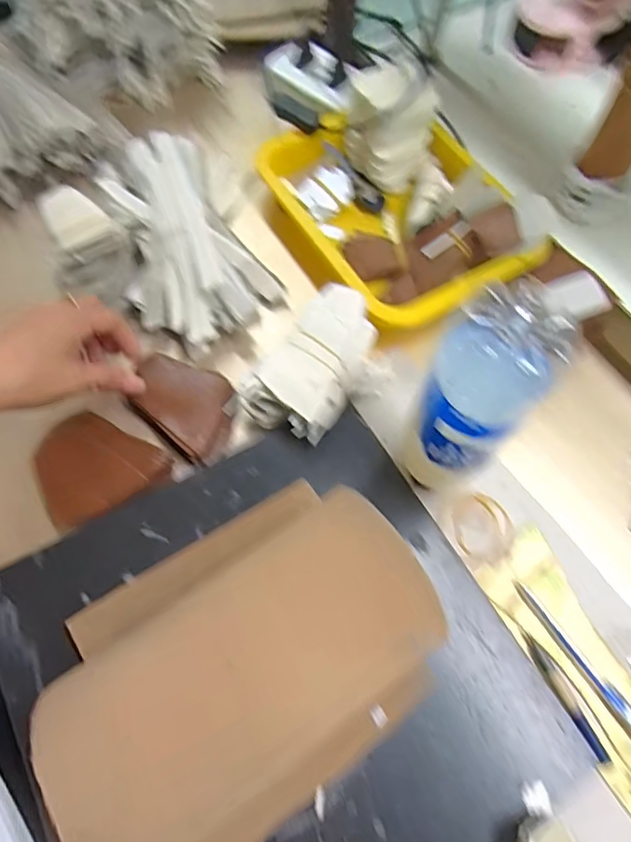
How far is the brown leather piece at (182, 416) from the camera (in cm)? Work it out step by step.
Edge pixels: (127, 399), (230, 434)
True span ≈ 9.0 cm
Span in pixels = √((230 − 127)² + (434 − 399)²) = 109 px
Focal length ≈ 530 px
Depth = focal length × true span / span in pixels = 530 × 9.0 / 109 = 43.8 cm
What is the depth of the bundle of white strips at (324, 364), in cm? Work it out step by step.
Edge pixels: (360, 293), (251, 424)
True span ≈ 13.9 cm
Span in pixels = √((360 − 251)² + (424 − 293)²) = 170 px
Depth = focal length × true span / span in pixels = 530 × 13.9 / 170 = 43.3 cm
